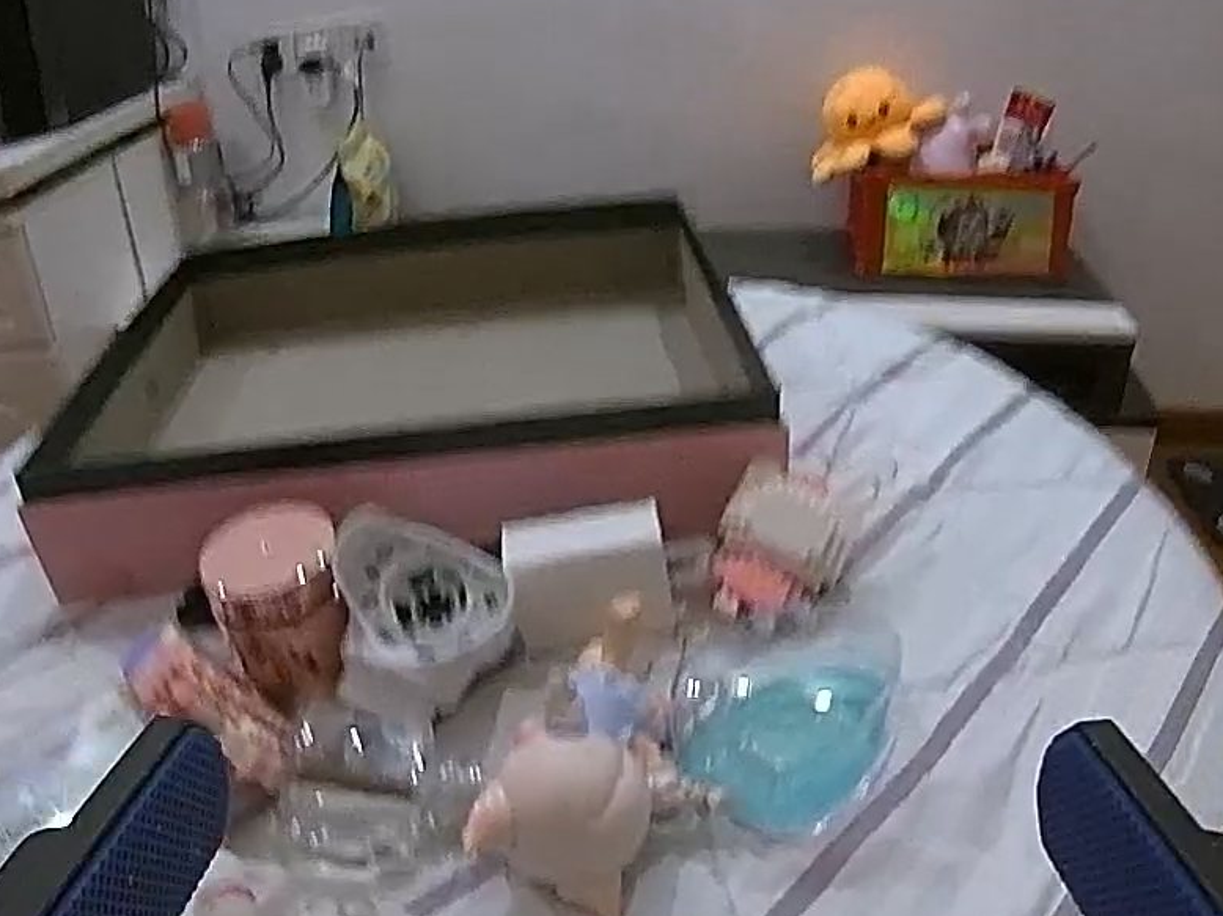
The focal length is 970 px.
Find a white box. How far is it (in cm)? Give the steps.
Position in the image: (582, 558)
Opposite edges: (514, 593), (666, 563)
Apparent span = √((666 - 514)² + (593 - 563)²) = 155 px
Physical span ≈ 4.8 cm
Depth = focal length · physical span / apparent span = 970 · 4.8 / 155 = 30.0 cm
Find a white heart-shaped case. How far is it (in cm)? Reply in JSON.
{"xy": [425, 605], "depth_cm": 28.5}
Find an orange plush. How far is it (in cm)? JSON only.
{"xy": [866, 107], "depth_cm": 127.6}
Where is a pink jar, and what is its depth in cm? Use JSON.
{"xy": [271, 593], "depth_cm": 26.3}
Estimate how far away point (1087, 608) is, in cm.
29.8
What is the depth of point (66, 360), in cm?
120.1
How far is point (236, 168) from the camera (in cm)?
155.3
